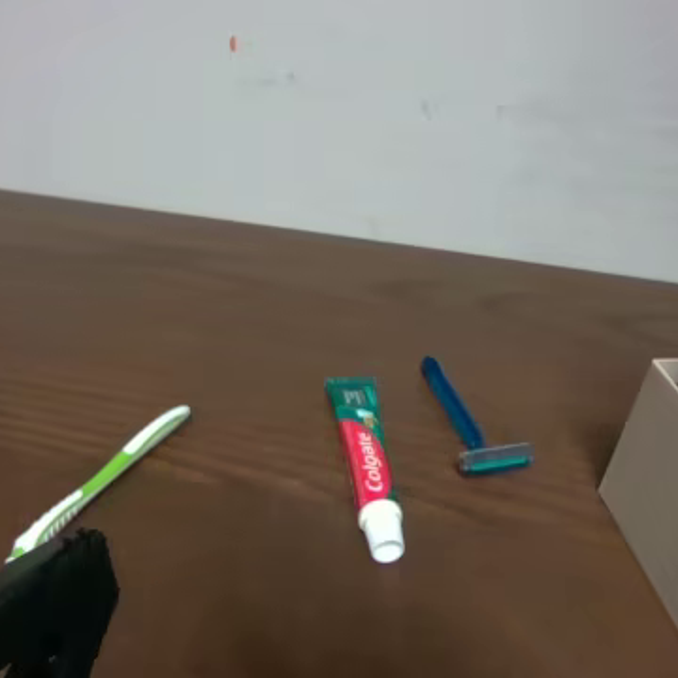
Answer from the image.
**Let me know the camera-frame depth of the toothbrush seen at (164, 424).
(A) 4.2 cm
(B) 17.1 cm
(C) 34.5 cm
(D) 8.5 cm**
C

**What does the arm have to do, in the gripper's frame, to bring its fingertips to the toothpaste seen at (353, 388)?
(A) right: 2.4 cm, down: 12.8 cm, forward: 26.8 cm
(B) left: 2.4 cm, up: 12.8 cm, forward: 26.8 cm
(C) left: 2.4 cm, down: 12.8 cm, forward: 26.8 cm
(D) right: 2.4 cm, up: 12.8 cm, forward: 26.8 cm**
C

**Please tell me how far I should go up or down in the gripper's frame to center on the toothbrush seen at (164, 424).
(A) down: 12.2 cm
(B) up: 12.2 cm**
A

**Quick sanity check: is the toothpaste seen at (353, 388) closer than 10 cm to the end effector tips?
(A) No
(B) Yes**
A

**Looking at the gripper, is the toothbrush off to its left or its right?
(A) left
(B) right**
A

